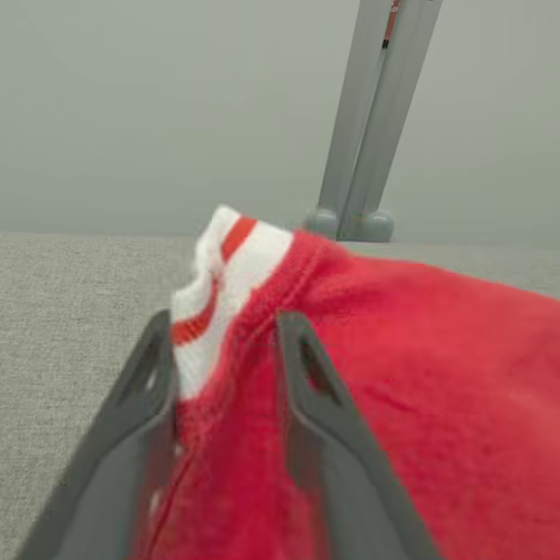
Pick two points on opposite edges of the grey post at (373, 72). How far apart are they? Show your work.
True size ≈ 7.5 cm
Endpoints: (346, 66), (417, 82)
Size in the image = √((417 − 346)² + (82 − 66)²) = 73 px
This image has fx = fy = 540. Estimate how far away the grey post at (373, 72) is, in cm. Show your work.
Depth = focal length × true size / size in the image = 540 × 7.5 / 73 = 55.5 cm
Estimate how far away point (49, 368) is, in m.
0.217
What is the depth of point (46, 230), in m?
0.621
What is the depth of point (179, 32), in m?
0.504
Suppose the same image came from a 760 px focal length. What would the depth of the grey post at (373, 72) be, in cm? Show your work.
Depth = focal length × true size / size in the image = 760 × 7.5 / 73 = 78.1 cm
